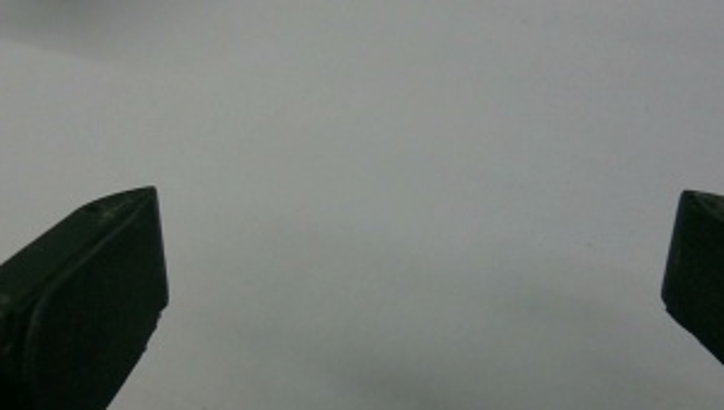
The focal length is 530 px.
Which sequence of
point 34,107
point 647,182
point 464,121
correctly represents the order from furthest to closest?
1. point 34,107
2. point 464,121
3. point 647,182

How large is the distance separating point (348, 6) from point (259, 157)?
0.097 metres

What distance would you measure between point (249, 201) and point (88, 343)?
11.0 centimetres

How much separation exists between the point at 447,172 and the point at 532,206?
30 millimetres

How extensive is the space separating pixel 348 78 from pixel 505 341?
0.119 m

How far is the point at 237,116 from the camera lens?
0.659 ft

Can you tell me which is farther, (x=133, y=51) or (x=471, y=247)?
(x=133, y=51)

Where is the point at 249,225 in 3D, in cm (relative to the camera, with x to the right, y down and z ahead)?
(-3.6, 0.6, 17.0)

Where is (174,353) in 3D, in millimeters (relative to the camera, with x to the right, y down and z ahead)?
(-51, 41, 147)

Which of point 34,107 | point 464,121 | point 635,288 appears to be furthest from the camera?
point 34,107

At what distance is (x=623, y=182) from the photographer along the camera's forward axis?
0.168m

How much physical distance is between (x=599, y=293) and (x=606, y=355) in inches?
0.71

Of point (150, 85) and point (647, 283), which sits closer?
point (647, 283)

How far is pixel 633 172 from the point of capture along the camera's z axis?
0.171 m

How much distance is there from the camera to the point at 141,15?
0.248 m

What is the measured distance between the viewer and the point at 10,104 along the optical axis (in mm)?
216

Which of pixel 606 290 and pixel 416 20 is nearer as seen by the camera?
pixel 606 290

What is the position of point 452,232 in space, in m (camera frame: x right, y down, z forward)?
(0.028, 0.008, 0.163)

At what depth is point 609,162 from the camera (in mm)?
174

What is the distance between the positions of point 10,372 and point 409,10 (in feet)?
0.704

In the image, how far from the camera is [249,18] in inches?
9.44

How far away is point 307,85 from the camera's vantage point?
8.20 inches

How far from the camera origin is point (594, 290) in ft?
0.484
